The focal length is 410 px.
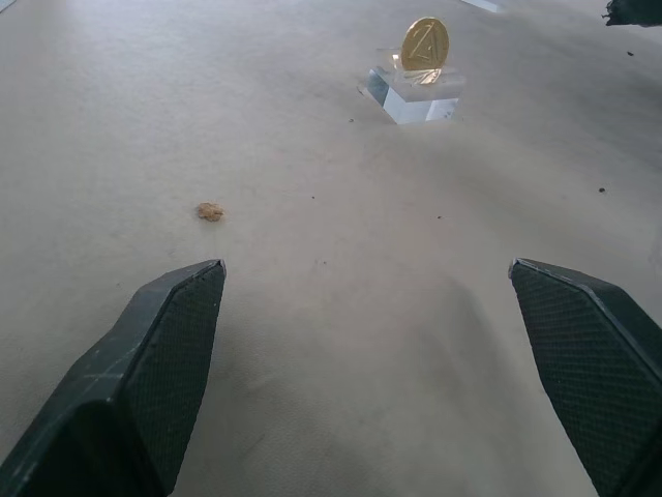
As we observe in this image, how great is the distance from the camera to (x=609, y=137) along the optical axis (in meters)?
0.211

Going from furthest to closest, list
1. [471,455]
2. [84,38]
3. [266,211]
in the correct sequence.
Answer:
1. [84,38]
2. [266,211]
3. [471,455]

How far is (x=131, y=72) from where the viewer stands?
178 millimetres

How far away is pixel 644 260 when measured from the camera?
0.148 metres

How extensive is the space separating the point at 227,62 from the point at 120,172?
0.299 ft

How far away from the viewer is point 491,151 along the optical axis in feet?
0.603

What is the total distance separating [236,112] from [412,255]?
3.78 inches

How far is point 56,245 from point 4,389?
0.132 feet

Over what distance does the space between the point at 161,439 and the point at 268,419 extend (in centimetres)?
3.1

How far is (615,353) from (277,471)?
6.8 centimetres

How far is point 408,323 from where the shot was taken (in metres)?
0.114

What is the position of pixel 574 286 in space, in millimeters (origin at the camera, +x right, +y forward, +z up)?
(45, 75, -8)

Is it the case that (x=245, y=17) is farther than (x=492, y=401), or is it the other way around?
(x=245, y=17)

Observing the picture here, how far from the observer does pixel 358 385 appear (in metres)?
0.100

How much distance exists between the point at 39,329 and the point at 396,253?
9.9 centimetres

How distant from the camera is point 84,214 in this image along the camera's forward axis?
121mm

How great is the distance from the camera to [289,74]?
200 millimetres

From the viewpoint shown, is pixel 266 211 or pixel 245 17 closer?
pixel 266 211

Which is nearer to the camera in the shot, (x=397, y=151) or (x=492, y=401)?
(x=492, y=401)

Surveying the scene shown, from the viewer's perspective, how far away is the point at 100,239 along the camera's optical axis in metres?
0.116

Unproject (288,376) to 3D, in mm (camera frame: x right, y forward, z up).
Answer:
(-10, 99, -32)

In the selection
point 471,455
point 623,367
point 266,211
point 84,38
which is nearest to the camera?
point 623,367

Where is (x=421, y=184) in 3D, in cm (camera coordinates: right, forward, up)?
(3.5, 15.8, 2.4)
